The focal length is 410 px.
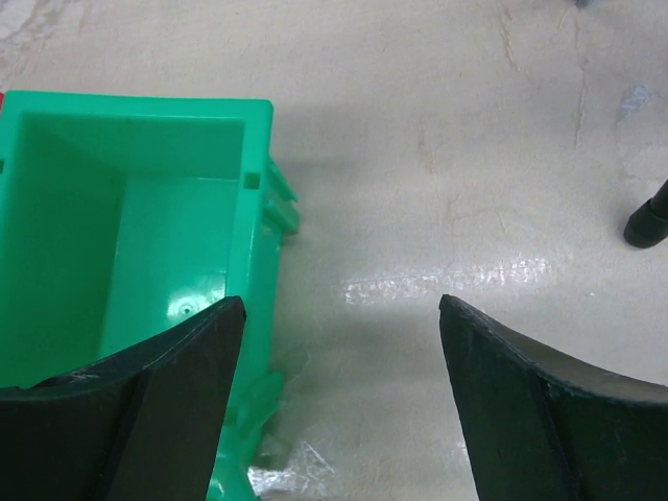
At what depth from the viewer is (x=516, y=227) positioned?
22.6 centimetres

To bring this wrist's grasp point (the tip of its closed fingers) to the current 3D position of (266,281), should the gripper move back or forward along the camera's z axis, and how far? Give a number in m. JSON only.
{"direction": "forward", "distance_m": 0.050}

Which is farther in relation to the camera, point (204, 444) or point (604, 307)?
point (604, 307)

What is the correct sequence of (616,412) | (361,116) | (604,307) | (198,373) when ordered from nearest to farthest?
(616,412) < (198,373) < (604,307) < (361,116)

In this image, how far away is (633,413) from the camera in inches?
1.97

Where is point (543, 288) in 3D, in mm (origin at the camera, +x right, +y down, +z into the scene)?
(108, 17, 220)

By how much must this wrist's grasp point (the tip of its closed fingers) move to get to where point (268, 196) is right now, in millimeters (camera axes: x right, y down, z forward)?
(-31, -44, 32)

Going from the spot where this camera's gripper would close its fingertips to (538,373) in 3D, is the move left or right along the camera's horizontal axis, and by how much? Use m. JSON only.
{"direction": "right", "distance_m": 0.039}

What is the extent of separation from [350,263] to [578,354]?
130 mm

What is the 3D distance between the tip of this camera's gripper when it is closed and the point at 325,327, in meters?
0.081

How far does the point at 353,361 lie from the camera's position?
22.3 centimetres

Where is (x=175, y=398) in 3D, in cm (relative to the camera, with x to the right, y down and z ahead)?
(-3.7, 3.2, 9.2)

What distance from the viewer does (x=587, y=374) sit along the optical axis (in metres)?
0.077

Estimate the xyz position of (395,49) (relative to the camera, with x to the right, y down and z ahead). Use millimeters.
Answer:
(32, -126, 249)

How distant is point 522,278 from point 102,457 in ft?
0.683

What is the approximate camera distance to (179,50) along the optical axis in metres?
0.263

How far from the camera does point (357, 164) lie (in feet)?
0.787

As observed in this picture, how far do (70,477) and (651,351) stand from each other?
251mm

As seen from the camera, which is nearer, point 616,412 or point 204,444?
point 616,412

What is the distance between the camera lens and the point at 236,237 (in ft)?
0.549

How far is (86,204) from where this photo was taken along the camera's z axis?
21.6 cm

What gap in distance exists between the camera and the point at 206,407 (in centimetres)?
11.2

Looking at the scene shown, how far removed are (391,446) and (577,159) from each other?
0.616 ft

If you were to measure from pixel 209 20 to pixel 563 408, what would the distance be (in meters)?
0.293

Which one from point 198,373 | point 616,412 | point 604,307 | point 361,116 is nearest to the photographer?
point 616,412

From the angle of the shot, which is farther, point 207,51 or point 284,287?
point 207,51

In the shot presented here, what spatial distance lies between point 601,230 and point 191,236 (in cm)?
23.1
